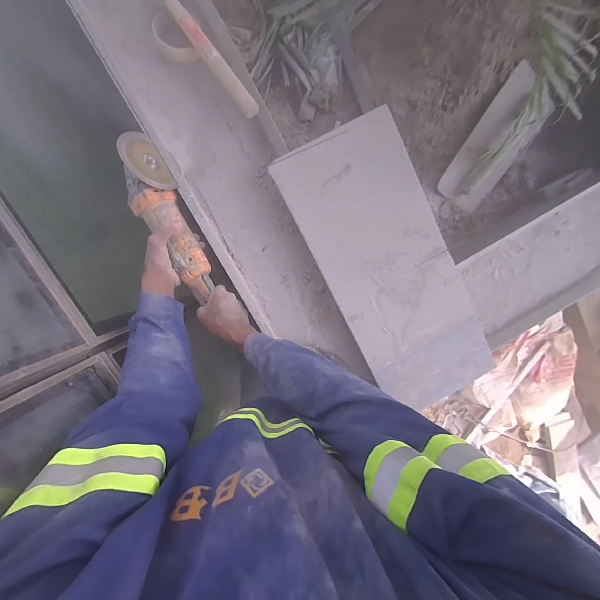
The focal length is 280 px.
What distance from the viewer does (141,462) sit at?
0.263m

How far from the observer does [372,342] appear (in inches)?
22.81

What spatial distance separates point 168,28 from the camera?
0.485 meters

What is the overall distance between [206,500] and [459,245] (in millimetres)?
752

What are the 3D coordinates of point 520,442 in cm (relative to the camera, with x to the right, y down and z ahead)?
(135.4, 87.6, 169.9)

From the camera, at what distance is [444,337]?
0.591 meters

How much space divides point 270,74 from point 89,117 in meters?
0.391

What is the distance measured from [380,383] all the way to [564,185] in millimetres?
627

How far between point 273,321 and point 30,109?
59.5cm

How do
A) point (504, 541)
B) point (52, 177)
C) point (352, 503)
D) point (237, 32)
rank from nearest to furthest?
point (504, 541) → point (352, 503) → point (52, 177) → point (237, 32)

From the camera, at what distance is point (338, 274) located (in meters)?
0.555

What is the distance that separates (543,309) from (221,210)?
0.764 meters

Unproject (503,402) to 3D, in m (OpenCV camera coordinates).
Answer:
(1.129, 0.567, 1.533)

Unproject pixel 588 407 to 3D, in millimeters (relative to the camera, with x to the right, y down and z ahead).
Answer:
(1971, 737, 1889)

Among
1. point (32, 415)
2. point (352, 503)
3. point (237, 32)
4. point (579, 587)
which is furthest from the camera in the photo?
point (237, 32)

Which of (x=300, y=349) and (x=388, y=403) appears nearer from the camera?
(x=388, y=403)

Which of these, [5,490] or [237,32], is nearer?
[5,490]

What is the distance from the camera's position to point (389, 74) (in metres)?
0.607

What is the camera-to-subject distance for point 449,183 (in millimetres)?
660

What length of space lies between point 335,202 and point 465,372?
463 millimetres

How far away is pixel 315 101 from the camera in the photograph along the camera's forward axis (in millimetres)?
638

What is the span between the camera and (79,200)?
1.939 ft

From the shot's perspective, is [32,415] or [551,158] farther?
[551,158]
